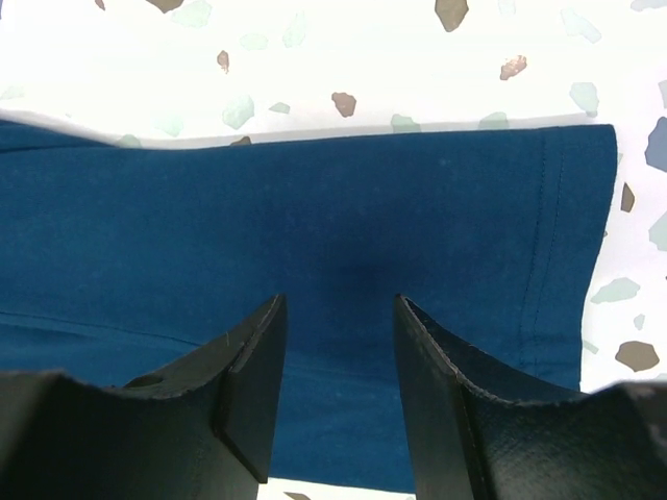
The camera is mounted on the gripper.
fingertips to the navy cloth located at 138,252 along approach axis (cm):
3.3
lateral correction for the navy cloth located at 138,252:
left
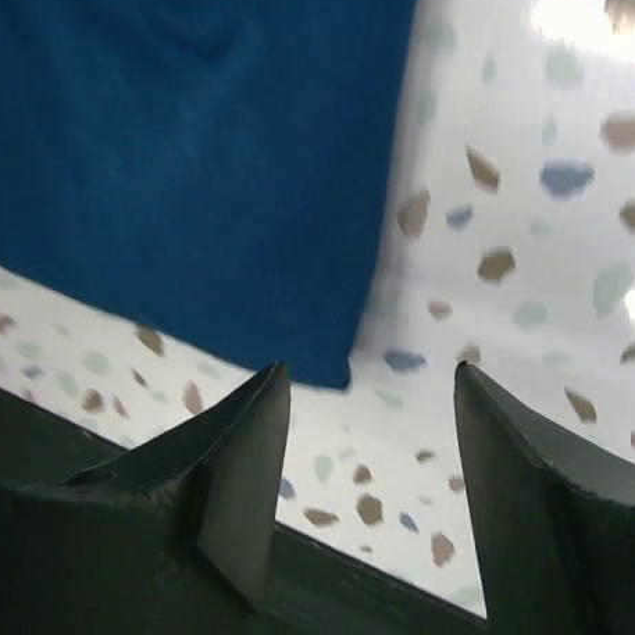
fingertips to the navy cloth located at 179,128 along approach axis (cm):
13.1
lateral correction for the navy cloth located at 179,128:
left
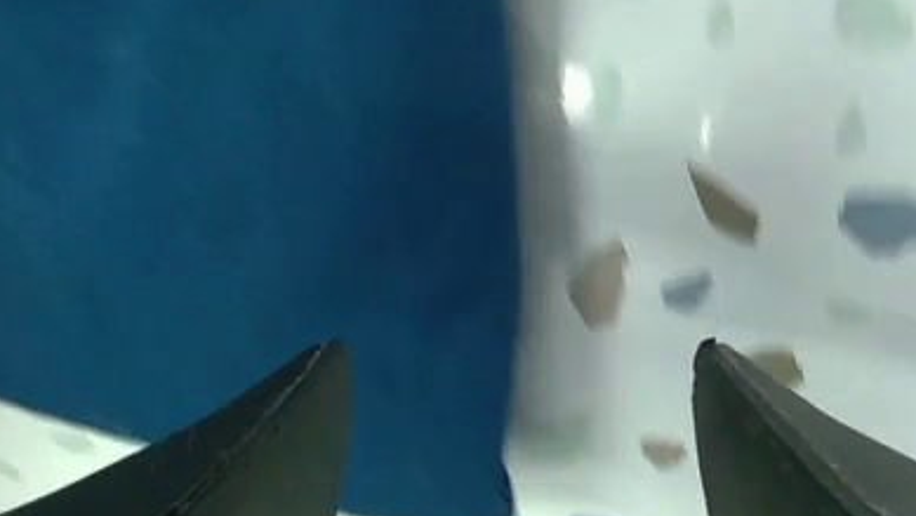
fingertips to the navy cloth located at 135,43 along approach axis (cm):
7.3
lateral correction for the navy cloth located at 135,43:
left
